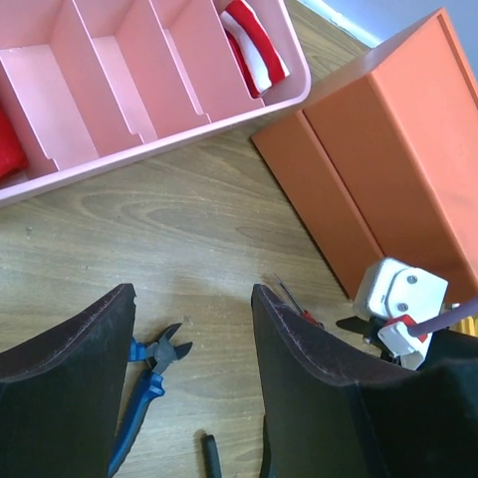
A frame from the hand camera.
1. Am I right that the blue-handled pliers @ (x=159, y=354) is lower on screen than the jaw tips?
Yes.
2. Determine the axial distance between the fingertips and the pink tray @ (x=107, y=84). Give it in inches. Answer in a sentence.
In the gripper's forward direction, the gap from the tips to the pink tray @ (x=107, y=84) measures 6.7 inches.
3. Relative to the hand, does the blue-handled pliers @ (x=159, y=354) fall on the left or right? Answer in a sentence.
In the photo, the blue-handled pliers @ (x=159, y=354) is found to the left of the gripper.
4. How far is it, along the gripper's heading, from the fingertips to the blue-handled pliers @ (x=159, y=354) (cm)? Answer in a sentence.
The fingertips would draw level with the blue-handled pliers @ (x=159, y=354) after a forward move of 5.1 centimetres.
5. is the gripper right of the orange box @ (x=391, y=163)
No.
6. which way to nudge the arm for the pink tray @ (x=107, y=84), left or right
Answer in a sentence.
In the photo, the pink tray @ (x=107, y=84) is found to the left of the gripper.
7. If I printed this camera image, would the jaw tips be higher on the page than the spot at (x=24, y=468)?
Yes.
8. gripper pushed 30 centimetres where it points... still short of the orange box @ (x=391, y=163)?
No.
